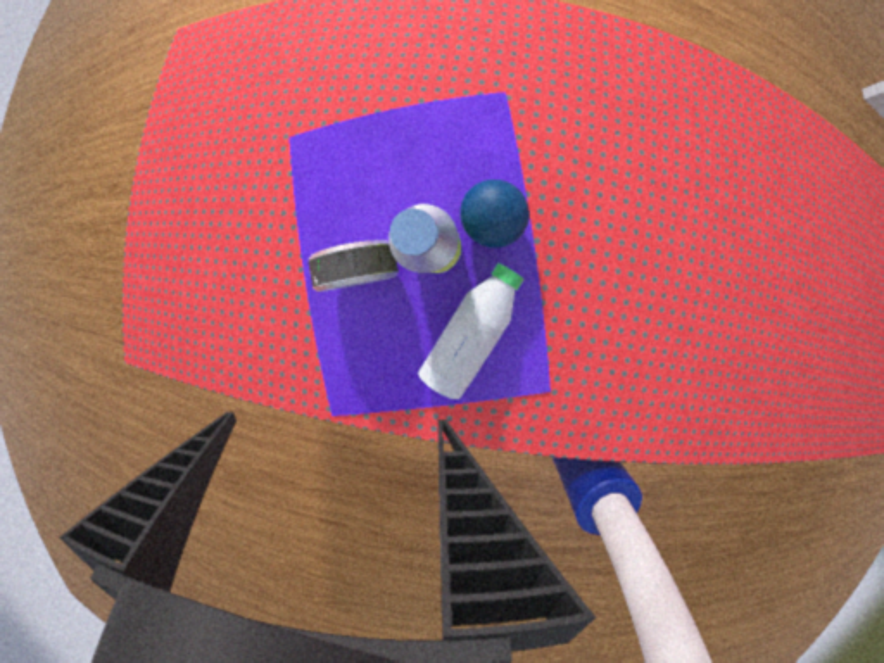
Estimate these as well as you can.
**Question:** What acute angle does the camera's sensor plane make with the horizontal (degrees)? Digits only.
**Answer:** 10

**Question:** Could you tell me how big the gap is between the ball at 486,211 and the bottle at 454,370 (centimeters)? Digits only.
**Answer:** 1.5

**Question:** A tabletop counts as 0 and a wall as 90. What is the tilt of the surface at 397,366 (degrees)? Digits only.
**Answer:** 0

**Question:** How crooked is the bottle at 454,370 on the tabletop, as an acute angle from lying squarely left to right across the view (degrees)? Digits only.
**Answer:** 59

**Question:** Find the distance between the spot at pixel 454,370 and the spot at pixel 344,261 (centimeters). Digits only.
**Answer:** 14.2

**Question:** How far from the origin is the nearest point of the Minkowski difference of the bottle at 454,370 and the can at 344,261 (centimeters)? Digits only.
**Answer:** 6.8

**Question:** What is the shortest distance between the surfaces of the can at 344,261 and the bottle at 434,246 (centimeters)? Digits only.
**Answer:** 1.0

